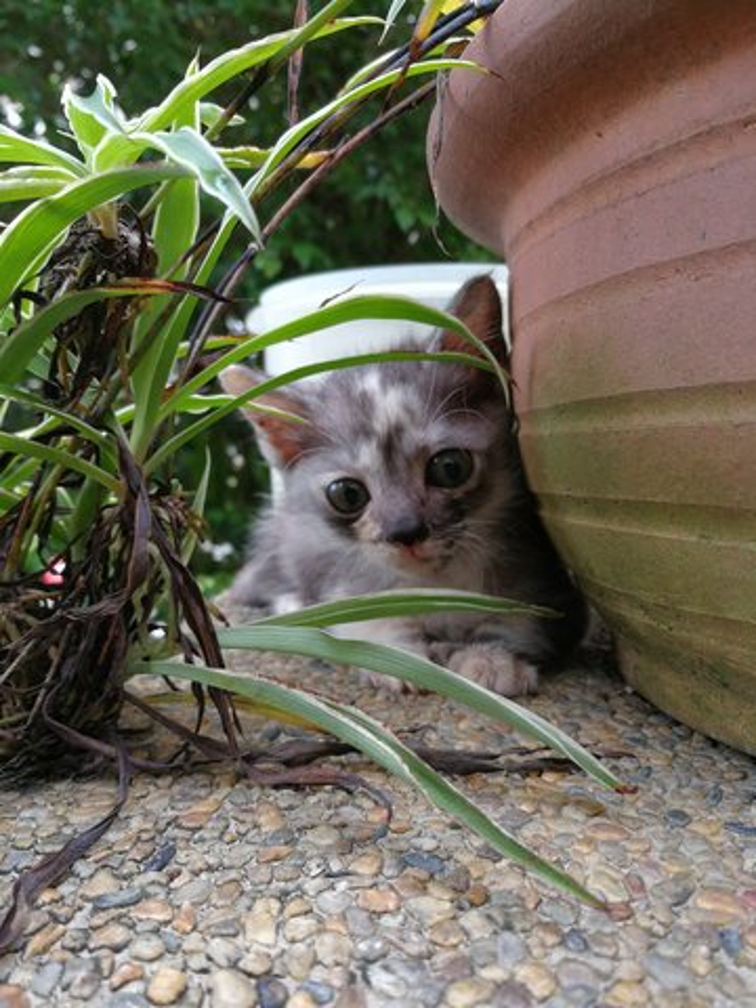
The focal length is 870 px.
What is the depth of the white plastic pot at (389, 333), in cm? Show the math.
Edge pixels: (246, 329), (509, 295)
True size ~ 10.2 cm
Apparent size = sqrt((509 - 246)**2 + (329 - 295)**2) = 265 px
Distance from the camera = focal length * true size / apparent size = 870 * 10.2 / 265 = 33.5 cm
